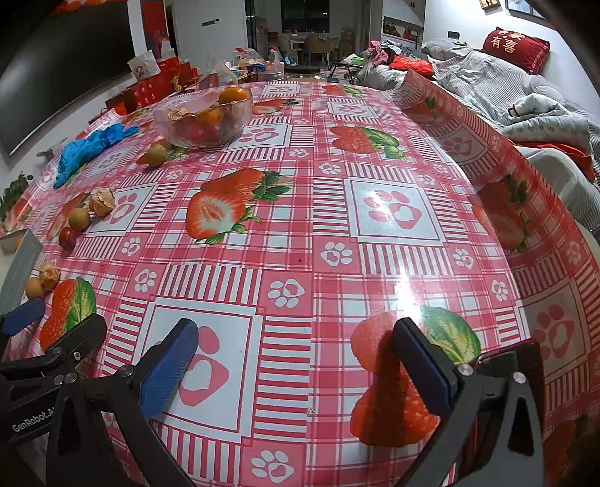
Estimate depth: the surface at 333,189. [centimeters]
18.0 cm

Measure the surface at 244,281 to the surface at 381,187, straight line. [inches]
5.4 in

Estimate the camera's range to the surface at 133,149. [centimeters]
26.8 cm

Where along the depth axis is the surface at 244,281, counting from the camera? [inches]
5.2 in

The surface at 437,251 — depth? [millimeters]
141 mm

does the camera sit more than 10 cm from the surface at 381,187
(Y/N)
Y

